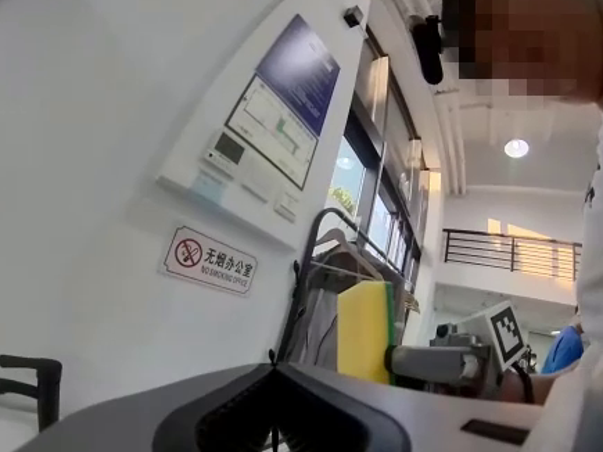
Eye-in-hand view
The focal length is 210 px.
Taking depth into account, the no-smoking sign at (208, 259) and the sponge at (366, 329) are 41 cm apart.
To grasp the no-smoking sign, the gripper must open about 11 cm.
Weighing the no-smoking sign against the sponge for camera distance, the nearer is the sponge.
